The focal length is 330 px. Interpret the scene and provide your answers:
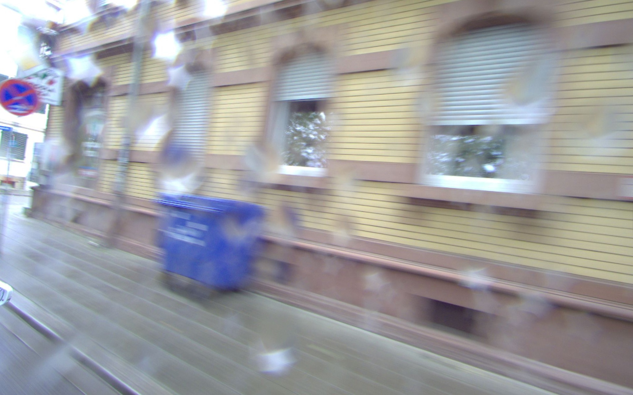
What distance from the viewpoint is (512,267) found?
3.26 metres

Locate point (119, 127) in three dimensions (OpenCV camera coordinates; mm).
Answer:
(-4321, -1662, 7078)

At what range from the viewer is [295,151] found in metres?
5.24

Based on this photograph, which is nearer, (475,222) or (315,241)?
(475,222)

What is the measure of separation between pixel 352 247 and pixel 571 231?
2251 millimetres

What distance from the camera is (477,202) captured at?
339 centimetres

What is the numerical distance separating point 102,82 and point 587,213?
736cm

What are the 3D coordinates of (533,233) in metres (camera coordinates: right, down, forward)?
(2.14, 0.26, 3.23)

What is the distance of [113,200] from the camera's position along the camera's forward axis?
7006 millimetres

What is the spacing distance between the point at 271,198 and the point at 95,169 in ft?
21.2

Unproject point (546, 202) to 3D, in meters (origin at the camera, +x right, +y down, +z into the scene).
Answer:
(2.20, -0.03, 3.14)

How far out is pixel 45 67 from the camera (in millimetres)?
5454

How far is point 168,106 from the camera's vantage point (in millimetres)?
6335

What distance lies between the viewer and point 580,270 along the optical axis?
3028 mm

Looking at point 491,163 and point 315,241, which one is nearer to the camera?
point 315,241

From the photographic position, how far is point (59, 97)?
558 centimetres

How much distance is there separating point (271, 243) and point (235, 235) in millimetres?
652

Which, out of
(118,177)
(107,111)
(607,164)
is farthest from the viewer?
(107,111)

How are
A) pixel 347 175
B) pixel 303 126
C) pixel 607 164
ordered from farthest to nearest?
1. pixel 303 126
2. pixel 347 175
3. pixel 607 164

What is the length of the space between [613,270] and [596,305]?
0.35 metres

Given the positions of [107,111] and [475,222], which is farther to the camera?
[107,111]

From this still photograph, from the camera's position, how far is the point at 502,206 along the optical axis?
3302 mm

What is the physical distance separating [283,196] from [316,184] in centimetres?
63
